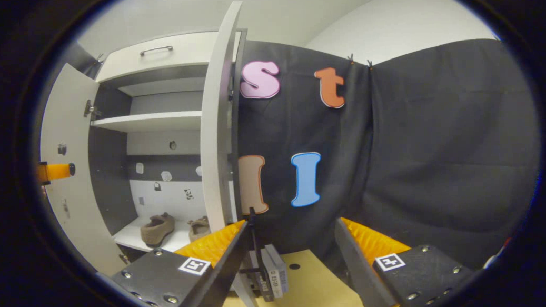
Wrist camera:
[request] Measured from the camera, is the spot at (296, 265) farther than the spot at (366, 87)?
[reply] no
[request] How distant is the spot at (239, 46) from the spot at (296, 265)? Round it.
[reply] My estimate is 92cm.
[request] i need the depth for the spot at (290, 207)
Round it.
[reply] It's about 76cm away.
[request] What depth would a depth sensor at the camera report for the spot at (275, 137)? Round it.
[reply] Its depth is about 71cm.
[request] Tell me the distance from the camera to the spot at (239, 46). Round it.
[reply] 36cm.
